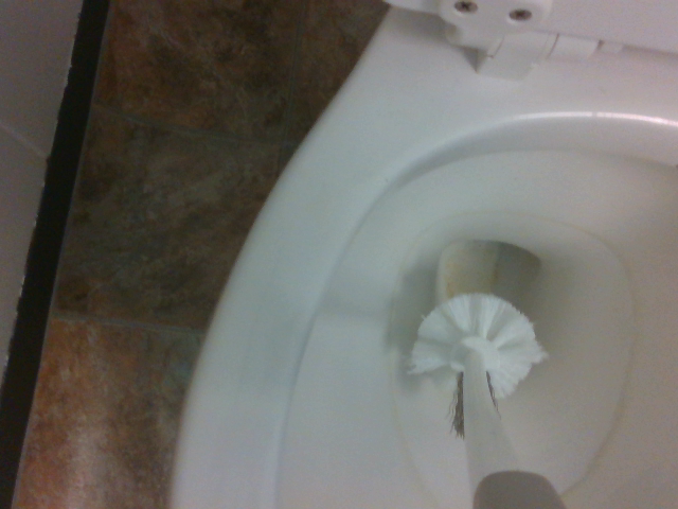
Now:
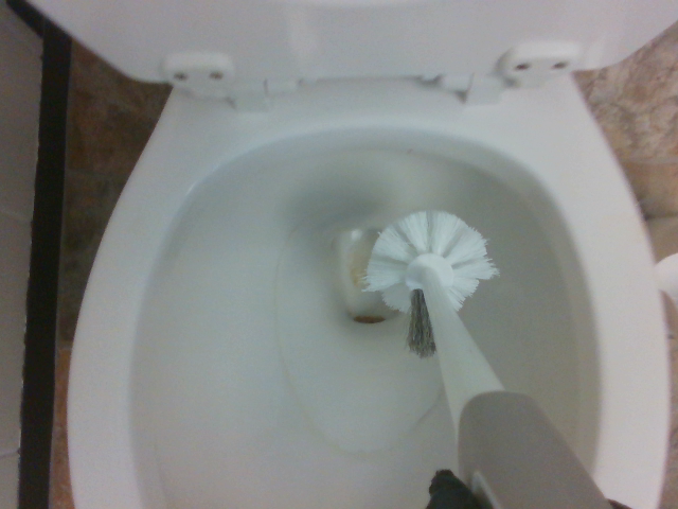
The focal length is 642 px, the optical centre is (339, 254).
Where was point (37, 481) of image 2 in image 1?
[17, 417]
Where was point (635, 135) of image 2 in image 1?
out of view
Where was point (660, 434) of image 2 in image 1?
out of view
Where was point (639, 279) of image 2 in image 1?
out of view
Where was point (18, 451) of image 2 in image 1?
[1, 379]
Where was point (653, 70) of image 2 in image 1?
out of view
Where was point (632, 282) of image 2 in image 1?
out of view
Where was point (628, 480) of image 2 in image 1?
out of view
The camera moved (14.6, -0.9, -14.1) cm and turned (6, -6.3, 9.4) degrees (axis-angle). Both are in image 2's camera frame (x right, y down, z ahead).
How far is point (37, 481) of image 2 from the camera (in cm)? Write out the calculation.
Match in image 1: (17, 417)
Lens distortion: small
Without the rotation = (17, 417) rotated by (-6, 6.3, -9.4) degrees = (127, 526)
Parallax in x = 127 - 37 = 90 px
Pixels from centre = 127 - 339 = -212 px
Depth = (focal length · move right - pixels from centre · move ahead) / parallax = (642 · 14.6 - (-212) · (-14.1)) / 90 = (9373.2 - 2989.2) / 90 = 6384 / 90 = 70.9 cm
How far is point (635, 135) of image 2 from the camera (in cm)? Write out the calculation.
Match in image 1: out of view, so can't triangulate
Estimated depth ≈ 77.5 cm
